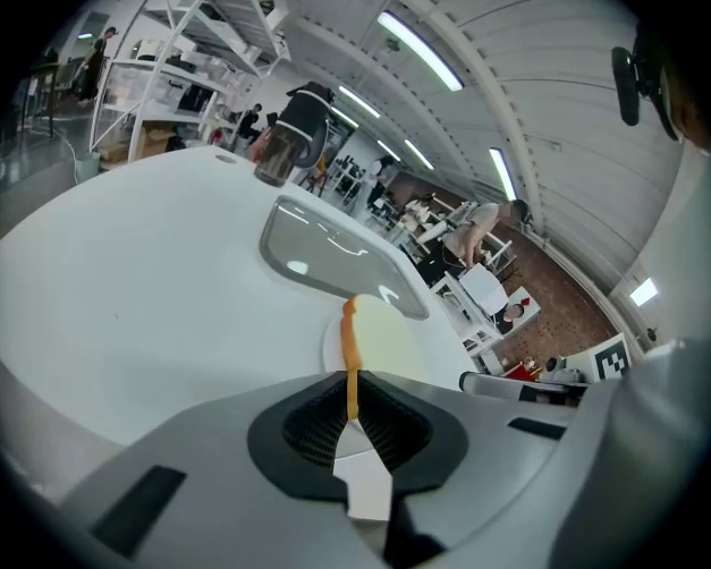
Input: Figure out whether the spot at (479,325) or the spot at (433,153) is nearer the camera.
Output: the spot at (479,325)
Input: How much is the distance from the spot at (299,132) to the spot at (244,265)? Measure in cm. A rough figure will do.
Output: ~33 cm
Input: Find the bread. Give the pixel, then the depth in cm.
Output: (374,340), 16 cm
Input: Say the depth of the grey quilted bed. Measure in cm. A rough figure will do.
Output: This image doesn't seem to have a grey quilted bed in it.
